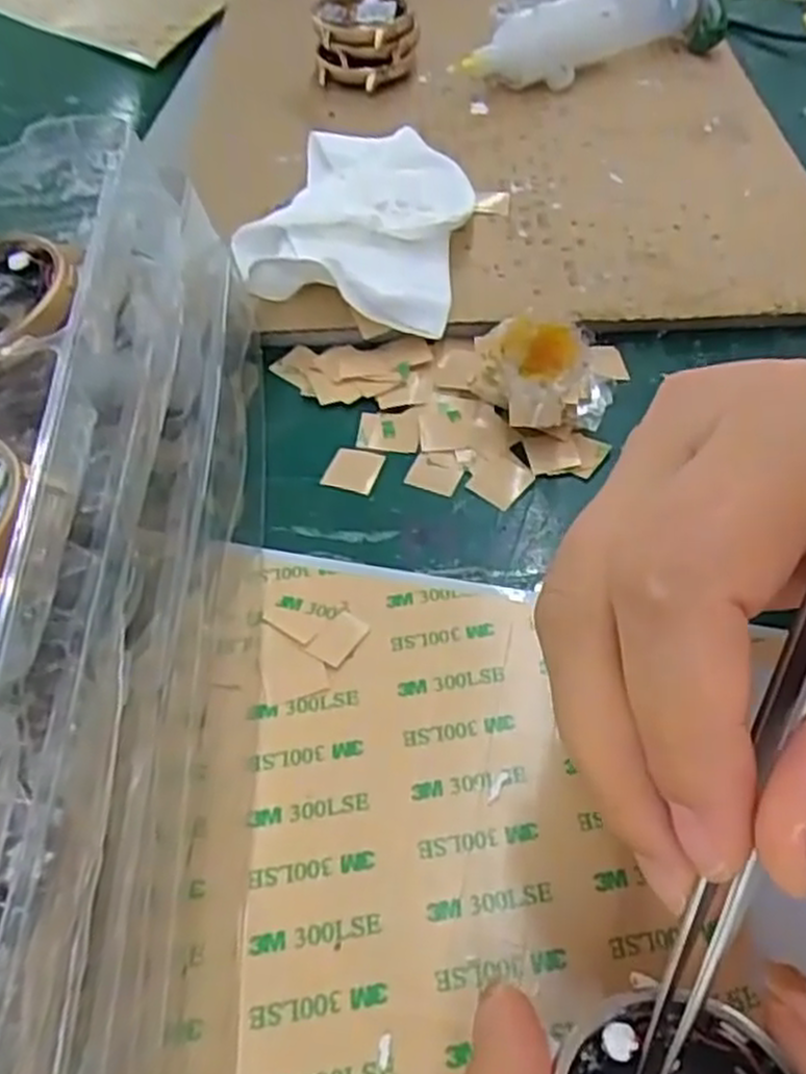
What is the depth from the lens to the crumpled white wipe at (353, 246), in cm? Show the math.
Edge pixels: (231, 236), (451, 291)
Actual span across the view ≈ 8.3 cm
Apparent span = √((451 - 231)² + (291 - 236)²) = 227 px
Focal length ≈ 830 px
Distance from the camera = focal length × actual span / apparent span = 830 × 8.3 / 227 = 30.3 cm
